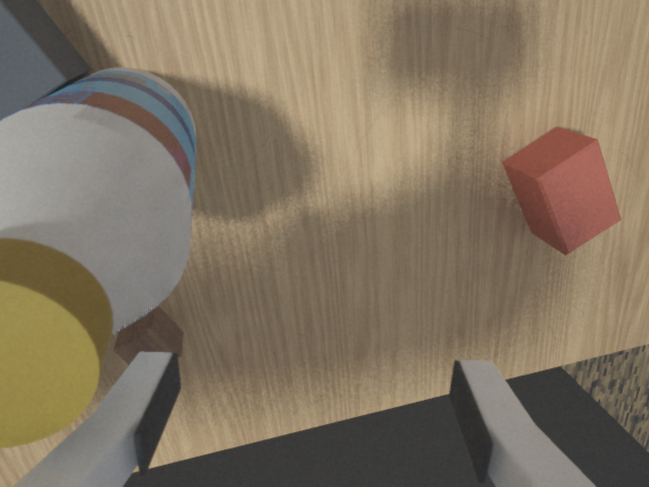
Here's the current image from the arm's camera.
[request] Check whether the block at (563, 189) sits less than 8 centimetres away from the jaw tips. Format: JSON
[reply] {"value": false}
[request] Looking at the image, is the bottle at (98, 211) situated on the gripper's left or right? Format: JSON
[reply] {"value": "left"}
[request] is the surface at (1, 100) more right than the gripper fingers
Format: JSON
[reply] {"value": false}
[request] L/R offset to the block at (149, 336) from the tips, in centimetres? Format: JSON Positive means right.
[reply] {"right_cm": -8.0}
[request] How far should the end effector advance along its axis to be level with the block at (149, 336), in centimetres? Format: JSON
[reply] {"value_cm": 10.5}
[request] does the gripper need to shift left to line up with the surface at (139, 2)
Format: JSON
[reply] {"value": true}
